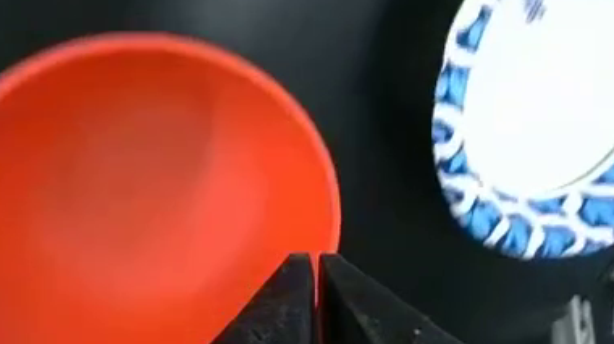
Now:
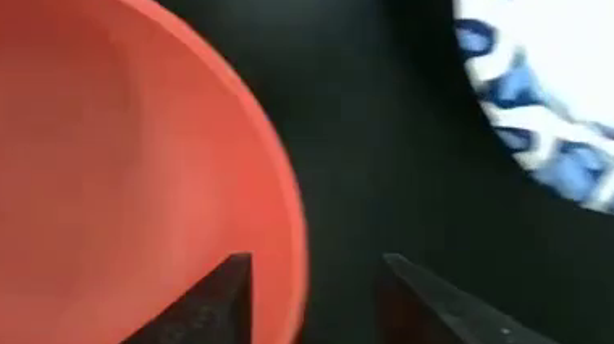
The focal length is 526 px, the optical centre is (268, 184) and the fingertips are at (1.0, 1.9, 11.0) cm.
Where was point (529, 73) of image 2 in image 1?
[464, 154]
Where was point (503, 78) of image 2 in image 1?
[452, 157]
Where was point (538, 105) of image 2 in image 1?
[468, 174]
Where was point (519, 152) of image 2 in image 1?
[453, 205]
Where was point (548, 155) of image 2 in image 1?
[470, 208]
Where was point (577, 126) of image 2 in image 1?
[485, 189]
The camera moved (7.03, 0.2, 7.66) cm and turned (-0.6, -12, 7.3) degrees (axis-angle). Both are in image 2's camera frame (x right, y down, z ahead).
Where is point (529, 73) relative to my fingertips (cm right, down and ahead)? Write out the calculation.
Same point in image 1: (464, 154)
Lens distortion: small
Without the rotation = (464, 154) rotated by (0.6, 12, -7.3) degrees = (596, 110)
Disparity in x = 596 - 529 = 67 px
Pixels from centre = 596 - 268 = 328 px
Depth = (focal length * move right - pixels from centre * move ahead) / disparity = (526 * 7.03 - 328 * 7.66) / 67 = (3697.78 - 2512.48) / 67 = 1185.3 / 67 = 17.7 cm
Right of the camera = (x - centre x) * depth / focal length = (529 - 268) * 17.7 / 526 = 8.8 cm
Down from the camera = (y - centre y) * depth / focal length = (73 - 184) * 17.7 / 526 = -3.7 cm
From the fingertips = (right, down, depth) - fingertips = (8.8, -3.7, 17.7) - (1.0, 1.9, 11.0) = (7.8, -5.6, 6.7) cm
Would the fingertips close on that exact spot? no
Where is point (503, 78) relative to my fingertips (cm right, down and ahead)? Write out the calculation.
Same point in image 1: (452, 157)
Lens distortion: small
Without the rotation = (452, 157) rotated by (0.6, 12, -7.3) degrees = (581, 115)
Disparity in x = 581 - 503 = 78 px
Pixels from centre = 581 - 268 = 313 px
Depth = (focal length * move right - pixels from centre * move ahead) / disparity = (526 * 7.03 - 313 * 7.66) / 78 = (3697.78 - 2397.58) / 78 = 1300.2 / 78 = 16.7 cm
Right of the camera = (x - centre x) * depth / focal length = (503 - 268) * 16.7 / 526 = 7.5 cm
Down from the camera = (y - centre y) * depth / focal length = (78 - 184) * 16.7 / 526 = -3.4 cm
From the fingertips = (right, down, depth) - fingertips = (7.5, -3.4, 16.7) - (1.0, 1.9, 11.0) = (6.5, -5.3, 5.7) cm
Would the fingertips close on that exact spot? no
